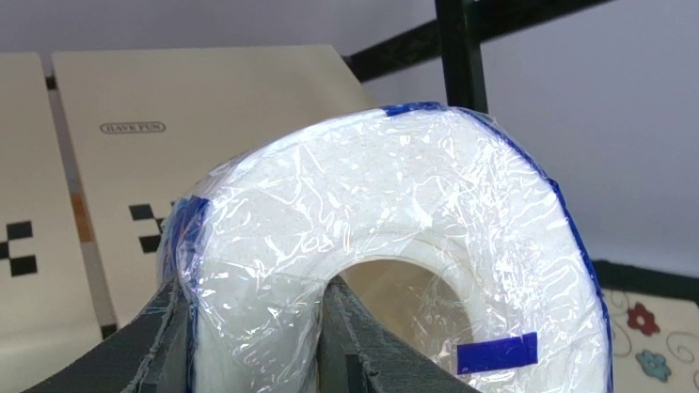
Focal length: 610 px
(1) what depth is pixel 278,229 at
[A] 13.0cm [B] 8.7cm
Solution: A
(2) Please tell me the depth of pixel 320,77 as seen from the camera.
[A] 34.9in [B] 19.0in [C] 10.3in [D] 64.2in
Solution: B
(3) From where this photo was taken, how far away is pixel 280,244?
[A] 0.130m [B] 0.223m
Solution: A
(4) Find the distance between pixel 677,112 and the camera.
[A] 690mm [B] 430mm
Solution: A
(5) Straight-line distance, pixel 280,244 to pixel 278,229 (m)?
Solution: 0.003m
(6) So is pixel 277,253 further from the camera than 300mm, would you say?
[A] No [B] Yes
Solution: A
